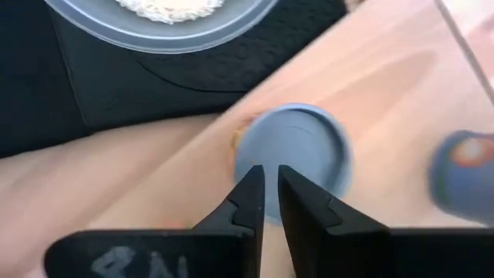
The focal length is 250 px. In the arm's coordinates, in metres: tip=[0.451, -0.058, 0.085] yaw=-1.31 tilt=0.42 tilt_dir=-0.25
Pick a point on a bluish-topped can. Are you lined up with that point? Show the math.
Bluish-topped can: pixel (300, 150)
Where the gripper would land: (245, 167)
Offset right in the image ≈ 0.025 m
Offset up in the image ≈ 0.012 m
Image right, in the arm's axes = (cos(yaw), sin(yaw)) = (cos(-1.31), sin(-1.31)) = (0.258, -0.966)
Image up, in the arm's axes = (-sin(yaw), cos(yaw)) = (0.966, 0.258)
Move = offset right × image right + offset up × image up = 0.025 × (0.258, -0.966) + 0.012 × (0.966, 0.258) = (0.018, -0.021) m
Target = tip + move = (0.451, -0.058) + (0.018, -0.021) = (0.469, -0.079) m
Length of the move = √(0.018² + (-0.021)²) = 0.028 m
Lined up (within 0.02 m)? 0.028 ≥ 0.02, so no
